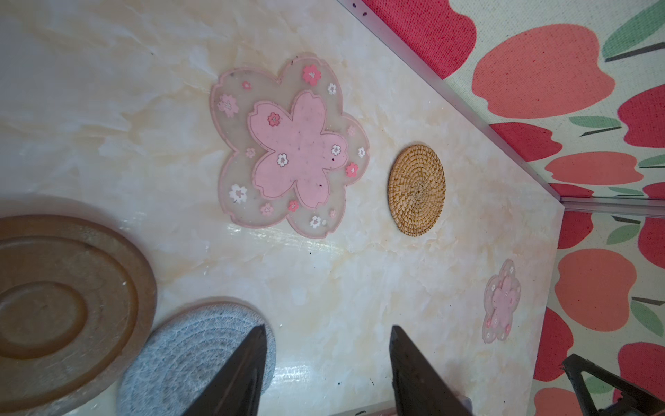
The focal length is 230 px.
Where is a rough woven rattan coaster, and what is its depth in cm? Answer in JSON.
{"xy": [416, 182], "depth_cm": 29.3}
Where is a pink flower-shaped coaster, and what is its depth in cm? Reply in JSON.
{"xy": [299, 145], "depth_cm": 21.1}
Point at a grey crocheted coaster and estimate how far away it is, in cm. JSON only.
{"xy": [188, 350], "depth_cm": 17.5}
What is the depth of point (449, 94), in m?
0.349
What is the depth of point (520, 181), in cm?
46.0
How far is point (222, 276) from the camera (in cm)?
18.7
